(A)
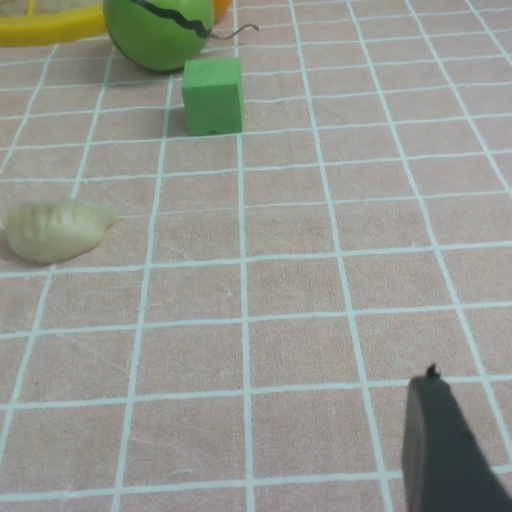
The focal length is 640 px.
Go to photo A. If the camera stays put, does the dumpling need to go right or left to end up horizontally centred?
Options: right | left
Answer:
right
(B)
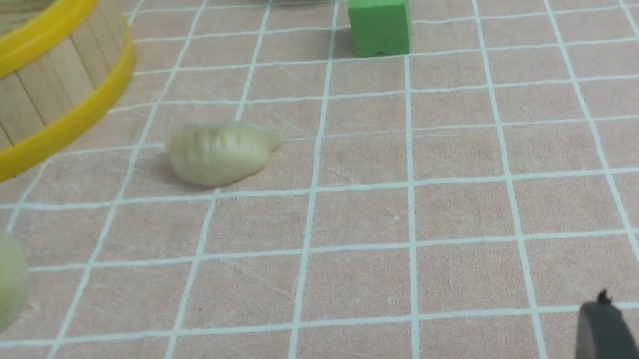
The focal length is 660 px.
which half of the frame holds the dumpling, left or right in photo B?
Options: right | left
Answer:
left
